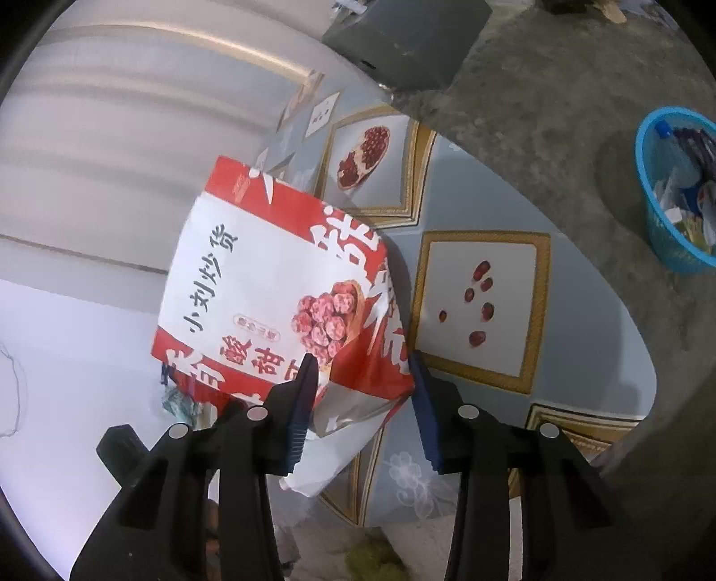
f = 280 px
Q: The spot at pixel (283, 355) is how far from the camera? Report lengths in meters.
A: approx. 0.162 meters
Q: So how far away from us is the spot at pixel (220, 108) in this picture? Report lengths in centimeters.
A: approx. 76.4 centimeters
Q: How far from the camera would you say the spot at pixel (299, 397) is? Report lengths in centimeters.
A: approx. 8.8 centimeters
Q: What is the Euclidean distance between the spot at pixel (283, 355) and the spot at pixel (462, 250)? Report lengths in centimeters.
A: approx. 12.4 centimeters
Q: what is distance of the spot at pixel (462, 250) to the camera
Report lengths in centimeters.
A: approx. 14.9 centimeters
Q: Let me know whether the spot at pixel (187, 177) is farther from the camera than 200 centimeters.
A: no
